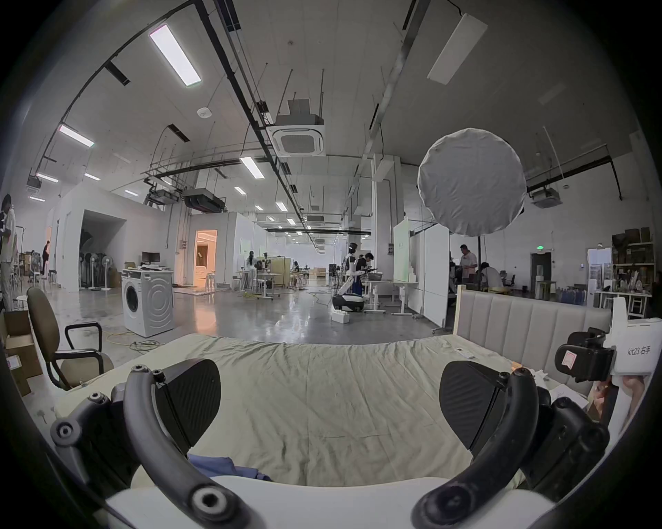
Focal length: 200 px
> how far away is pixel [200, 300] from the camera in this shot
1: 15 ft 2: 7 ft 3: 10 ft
1
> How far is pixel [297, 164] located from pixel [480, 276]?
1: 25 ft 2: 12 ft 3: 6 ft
1
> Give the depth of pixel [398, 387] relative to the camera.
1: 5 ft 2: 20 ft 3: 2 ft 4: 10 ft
3
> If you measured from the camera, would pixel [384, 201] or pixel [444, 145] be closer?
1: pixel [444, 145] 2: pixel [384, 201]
1
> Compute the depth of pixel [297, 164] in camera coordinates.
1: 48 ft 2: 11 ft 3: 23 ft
3
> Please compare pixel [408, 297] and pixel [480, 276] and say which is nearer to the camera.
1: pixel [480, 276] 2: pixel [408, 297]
1
